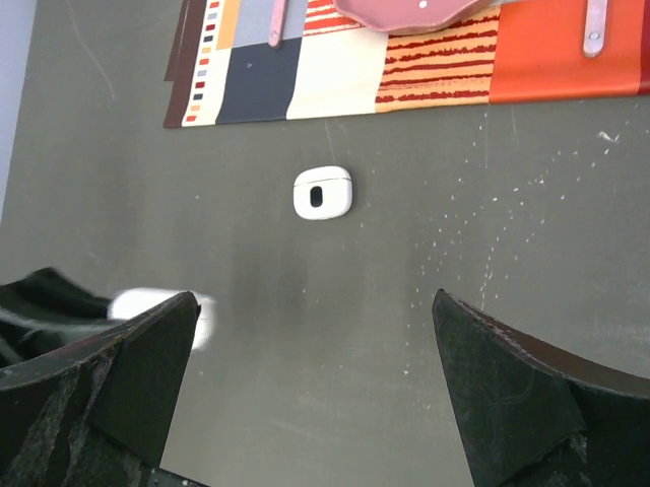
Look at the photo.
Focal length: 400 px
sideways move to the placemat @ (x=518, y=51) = 152 mm to the right
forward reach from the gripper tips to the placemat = 227 mm
